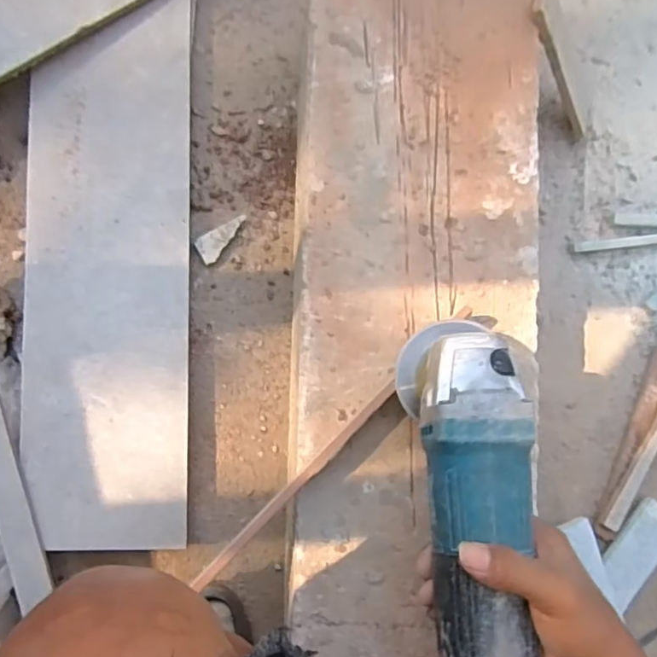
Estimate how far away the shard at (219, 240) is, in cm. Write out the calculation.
Edges: (195, 251), (246, 219)
Actual size ≈ 6.1 cm
Size in the image = √((246 - 195)² + (251 - 219)²) = 60 px
Focal length ≈ 570 px
Depth = focal length × actual size / size in the image = 570 × 6.1 / 60 = 58.0 cm
